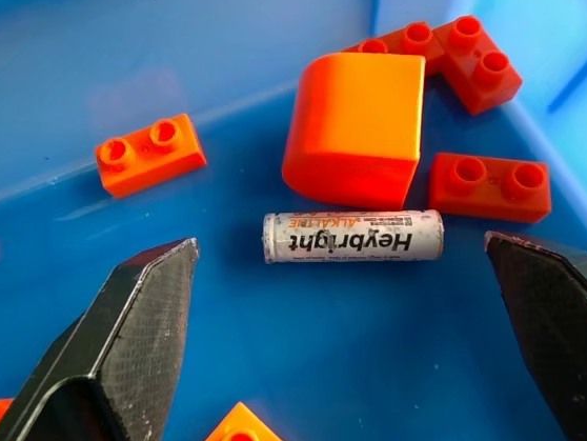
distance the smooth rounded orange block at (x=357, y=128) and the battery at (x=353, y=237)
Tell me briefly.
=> Roughly 2.8 cm.
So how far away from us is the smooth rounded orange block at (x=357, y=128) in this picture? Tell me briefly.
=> 9.8 cm or so.
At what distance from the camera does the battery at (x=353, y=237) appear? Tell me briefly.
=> Close to 11.0 cm.
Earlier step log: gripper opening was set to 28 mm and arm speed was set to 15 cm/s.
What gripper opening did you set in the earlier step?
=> 28 mm
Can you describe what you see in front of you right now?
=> I see a blue plastic surface with raised sides, holding several red and orange toy bricks and a larger orange block with a rounded side. A worn Heybright alkaline battery lies between my two dark gripper fingers.
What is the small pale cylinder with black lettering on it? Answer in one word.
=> Battery
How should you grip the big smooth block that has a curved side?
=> Close the fingers gently on its flat, opposite faces so that it doesn't slip off the curved side.
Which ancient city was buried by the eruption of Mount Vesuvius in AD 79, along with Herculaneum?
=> Pompeii
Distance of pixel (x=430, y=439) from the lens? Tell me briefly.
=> Roughly 9.9 cm.
